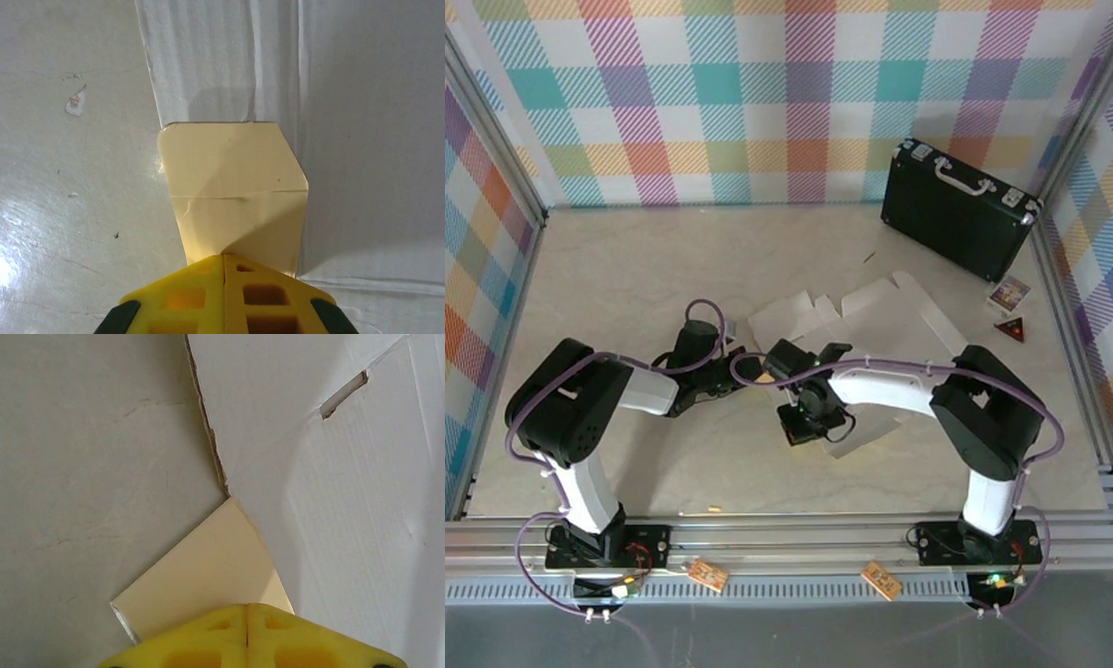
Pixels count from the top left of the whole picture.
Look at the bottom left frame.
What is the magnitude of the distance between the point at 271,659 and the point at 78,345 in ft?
0.216

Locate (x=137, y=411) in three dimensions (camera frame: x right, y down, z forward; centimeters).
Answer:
(-1.7, -1.9, 8.1)

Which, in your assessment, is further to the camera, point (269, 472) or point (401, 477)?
point (401, 477)

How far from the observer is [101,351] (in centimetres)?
7.5

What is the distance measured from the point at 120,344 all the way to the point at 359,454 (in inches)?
4.38

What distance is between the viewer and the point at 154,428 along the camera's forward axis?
8.4 cm

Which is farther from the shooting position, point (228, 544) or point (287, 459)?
point (287, 459)

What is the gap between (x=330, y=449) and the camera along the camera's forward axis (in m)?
0.140

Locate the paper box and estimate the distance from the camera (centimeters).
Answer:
[379, 486], 17.0 centimeters

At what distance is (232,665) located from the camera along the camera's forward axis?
0.215 feet

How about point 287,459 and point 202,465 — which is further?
point 287,459

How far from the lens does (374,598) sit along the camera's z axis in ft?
0.555

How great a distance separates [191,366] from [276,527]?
5.3cm

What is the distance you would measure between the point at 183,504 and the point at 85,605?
0.095 ft

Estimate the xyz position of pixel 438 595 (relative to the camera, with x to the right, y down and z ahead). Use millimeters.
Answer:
(129, 57, 229)

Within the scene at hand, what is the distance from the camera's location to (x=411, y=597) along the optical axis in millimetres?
198

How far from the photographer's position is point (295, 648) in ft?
0.235

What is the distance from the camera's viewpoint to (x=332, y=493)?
142 mm
